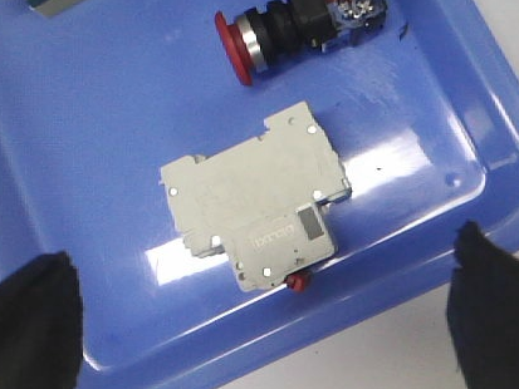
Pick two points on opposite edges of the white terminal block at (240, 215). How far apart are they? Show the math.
Physical size: about 7.7 cm
Endpoints: (184, 242), (344, 168)
Apparent size = sqrt((344 - 184)^2 + (242 - 168)^2) = 176 px
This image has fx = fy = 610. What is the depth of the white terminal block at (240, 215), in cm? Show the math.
Distance from the camera = focal length * physical size / apparent size = 610 * 7.7 / 176 = 26.7 cm
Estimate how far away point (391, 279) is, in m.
0.262
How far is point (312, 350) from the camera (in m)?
0.289
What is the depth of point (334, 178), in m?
0.259
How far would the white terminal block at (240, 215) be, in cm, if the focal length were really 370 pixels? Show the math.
Distance from the camera = focal length * physical size / apparent size = 370 * 7.7 / 176 = 16.2 cm
